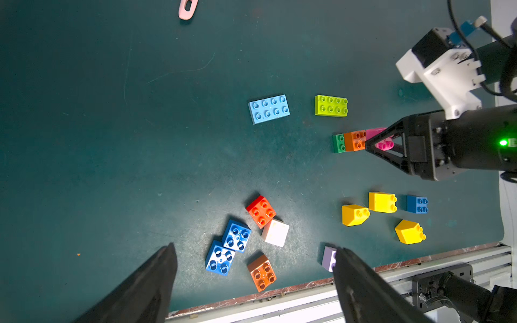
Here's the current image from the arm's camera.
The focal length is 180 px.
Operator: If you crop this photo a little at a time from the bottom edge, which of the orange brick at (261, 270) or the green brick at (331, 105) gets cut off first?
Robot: the orange brick
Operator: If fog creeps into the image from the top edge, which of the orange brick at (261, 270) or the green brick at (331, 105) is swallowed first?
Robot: the green brick
